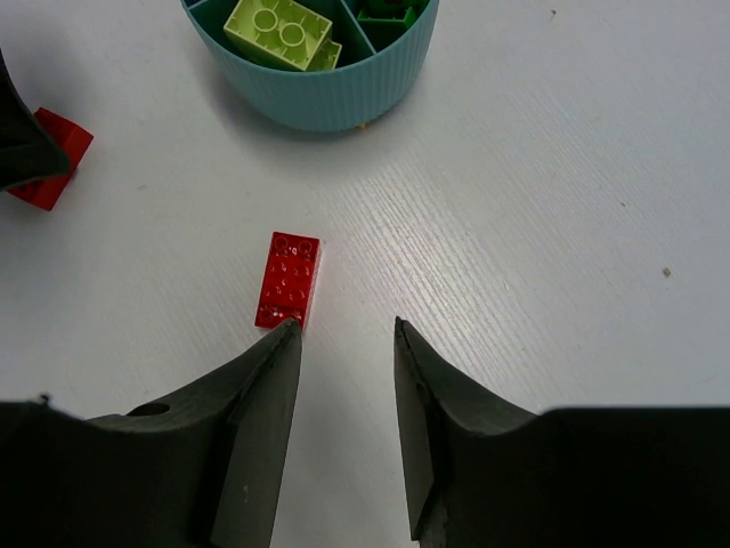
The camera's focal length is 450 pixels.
Prompt: Is the point at 546,276 nearer than 160 millimeters to the camera or not? (yes/no)
Response: No

Prompt: how far away is the point at 475,19 from the camera in this shot
In mm, please. Leave out the unit.
Response: 328

Prompt: What's the length of the vector from the point at 327,297 to the point at 70,354 in mm? Leave out the unit.
Response: 183

Prompt: Depth reading at the point at 580,386 in mm? Leave out the unit.
Response: 297

Prompt: Between the point at 278,161 and the point at 337,478, what's the distance in mm? Leave out the unit.
Response: 221

Prompt: How distant is the point at 580,386 from the point at 546,276 in mm? Leave out the unit.
Response: 76

Prompt: Is the point at 327,297 at less than 560 millimeters from the camera? (yes/no)
Response: Yes

